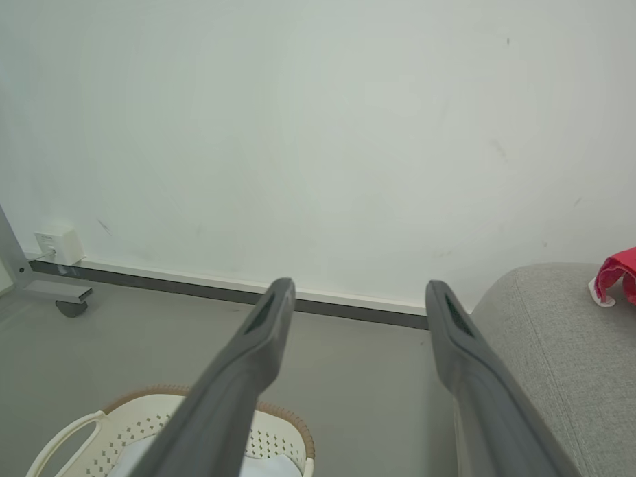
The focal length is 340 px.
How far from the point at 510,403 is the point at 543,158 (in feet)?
2.049

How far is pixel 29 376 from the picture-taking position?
2.329 ft

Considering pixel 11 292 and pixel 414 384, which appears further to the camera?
pixel 11 292

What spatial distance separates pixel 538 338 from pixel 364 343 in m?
0.482

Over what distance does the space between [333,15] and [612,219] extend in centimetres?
60.6

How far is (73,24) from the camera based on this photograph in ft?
2.303

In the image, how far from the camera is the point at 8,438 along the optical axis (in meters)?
0.585

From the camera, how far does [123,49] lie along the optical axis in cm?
69.5

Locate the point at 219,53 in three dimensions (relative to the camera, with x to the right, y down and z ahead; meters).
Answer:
(-0.173, -0.328, 0.643)

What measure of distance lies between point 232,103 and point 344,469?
2.212 ft

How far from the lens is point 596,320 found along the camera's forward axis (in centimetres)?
27.8

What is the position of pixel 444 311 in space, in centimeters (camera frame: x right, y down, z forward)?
(3.4, 2.0, 8.6)

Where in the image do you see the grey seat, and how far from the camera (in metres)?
(585, 392), 0.223 metres

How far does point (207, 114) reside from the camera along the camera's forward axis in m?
0.700

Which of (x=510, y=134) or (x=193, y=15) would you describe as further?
(x=193, y=15)

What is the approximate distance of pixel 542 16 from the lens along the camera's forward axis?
466 mm

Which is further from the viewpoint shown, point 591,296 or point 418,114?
point 418,114

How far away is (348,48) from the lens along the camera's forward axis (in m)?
0.573
